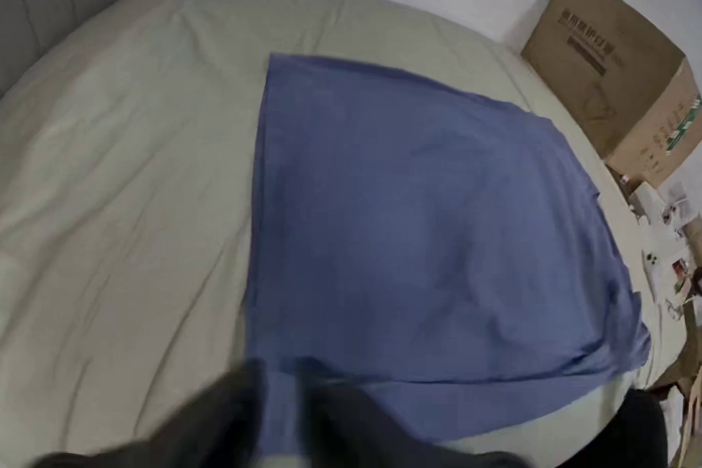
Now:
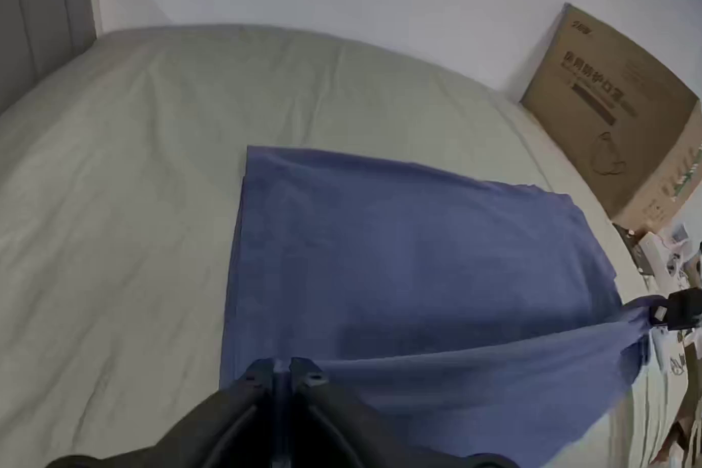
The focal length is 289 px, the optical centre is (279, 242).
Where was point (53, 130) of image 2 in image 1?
[106, 51]
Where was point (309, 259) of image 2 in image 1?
[318, 111]
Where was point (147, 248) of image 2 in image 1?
[200, 104]
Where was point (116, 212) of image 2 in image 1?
[173, 88]
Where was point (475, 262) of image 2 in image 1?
[451, 134]
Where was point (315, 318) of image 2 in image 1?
[323, 141]
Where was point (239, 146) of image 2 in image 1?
[264, 52]
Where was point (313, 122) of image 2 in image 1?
[321, 42]
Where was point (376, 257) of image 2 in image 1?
[368, 116]
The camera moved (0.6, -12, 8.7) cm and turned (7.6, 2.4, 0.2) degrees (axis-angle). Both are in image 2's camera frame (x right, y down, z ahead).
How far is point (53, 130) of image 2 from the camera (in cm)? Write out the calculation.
Same point in image 1: (106, 51)
Lens distortion: too large to triangulate
Estimated depth ≈ 31.2 cm
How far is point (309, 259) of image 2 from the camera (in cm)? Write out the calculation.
Same point in image 1: (318, 111)
Lens distortion: too large to triangulate
Estimated depth ≈ 23.4 cm
